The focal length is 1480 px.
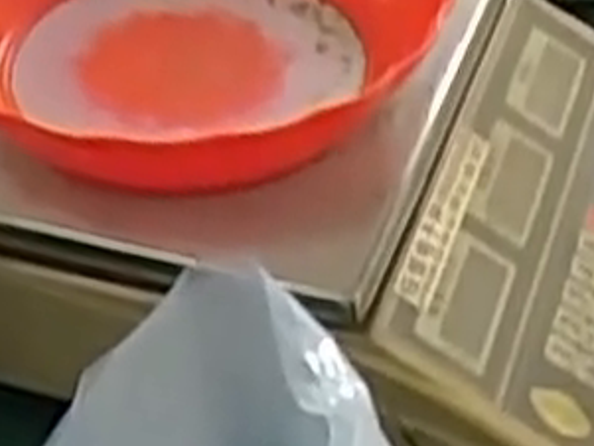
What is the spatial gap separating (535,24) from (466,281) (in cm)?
17.7

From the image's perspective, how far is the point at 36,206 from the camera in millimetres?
558

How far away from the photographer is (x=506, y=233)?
2.006ft

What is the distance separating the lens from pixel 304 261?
1.768ft

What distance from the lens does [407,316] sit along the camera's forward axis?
0.551m

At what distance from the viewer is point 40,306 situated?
57.6cm

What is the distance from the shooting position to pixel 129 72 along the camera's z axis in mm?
611

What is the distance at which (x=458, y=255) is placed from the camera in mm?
584

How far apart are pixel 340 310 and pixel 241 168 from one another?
6.3 cm

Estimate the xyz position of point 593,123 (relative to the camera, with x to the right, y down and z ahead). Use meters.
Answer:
(0.133, -0.045, 0.672)

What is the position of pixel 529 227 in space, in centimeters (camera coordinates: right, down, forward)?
(9.6, 0.2, 61.7)

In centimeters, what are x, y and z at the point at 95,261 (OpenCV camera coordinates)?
(-7.6, 1.5, 55.6)

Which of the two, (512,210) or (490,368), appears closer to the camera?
(490,368)

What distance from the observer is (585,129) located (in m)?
0.667

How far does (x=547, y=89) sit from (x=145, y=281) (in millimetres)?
229

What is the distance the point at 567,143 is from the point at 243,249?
18.6cm

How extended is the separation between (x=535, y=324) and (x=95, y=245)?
174mm

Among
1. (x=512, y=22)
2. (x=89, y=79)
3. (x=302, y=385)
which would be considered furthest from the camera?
(x=512, y=22)

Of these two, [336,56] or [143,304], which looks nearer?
[143,304]

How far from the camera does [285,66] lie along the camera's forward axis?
618 mm

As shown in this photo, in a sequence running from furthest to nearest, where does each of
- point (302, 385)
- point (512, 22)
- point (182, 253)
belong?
point (512, 22), point (182, 253), point (302, 385)

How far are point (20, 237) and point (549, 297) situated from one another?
21.1 centimetres
